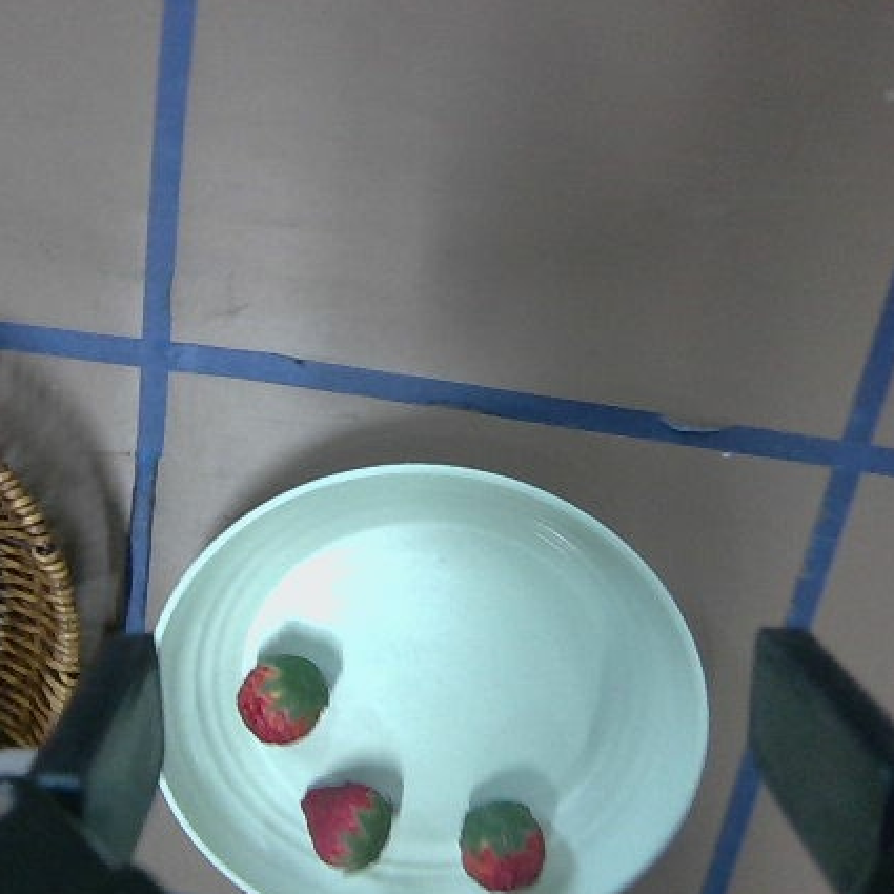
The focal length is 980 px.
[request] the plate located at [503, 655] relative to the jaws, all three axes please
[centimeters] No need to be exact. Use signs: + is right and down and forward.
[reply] 3, 9, 18
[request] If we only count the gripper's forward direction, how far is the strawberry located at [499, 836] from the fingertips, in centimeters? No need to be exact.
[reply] 16
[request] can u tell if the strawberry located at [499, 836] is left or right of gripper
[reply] right
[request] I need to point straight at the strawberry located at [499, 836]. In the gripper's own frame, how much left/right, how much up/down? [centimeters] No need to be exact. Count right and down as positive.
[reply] 3, 15
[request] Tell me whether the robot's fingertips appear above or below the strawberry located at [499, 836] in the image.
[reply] above
